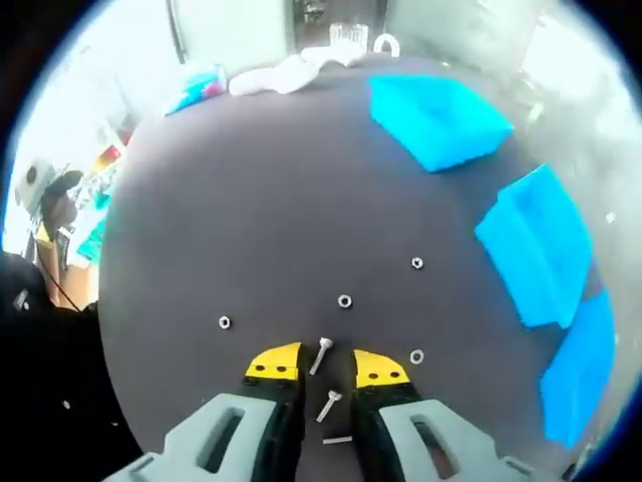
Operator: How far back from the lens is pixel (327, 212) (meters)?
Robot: 0.157
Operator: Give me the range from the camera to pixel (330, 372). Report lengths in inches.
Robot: 4.5
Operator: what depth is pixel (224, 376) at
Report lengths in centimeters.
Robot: 10.9
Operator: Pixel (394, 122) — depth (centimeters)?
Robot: 18.4
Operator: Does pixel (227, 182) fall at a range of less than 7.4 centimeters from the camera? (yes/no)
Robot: No
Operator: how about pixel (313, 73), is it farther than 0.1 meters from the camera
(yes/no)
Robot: Yes
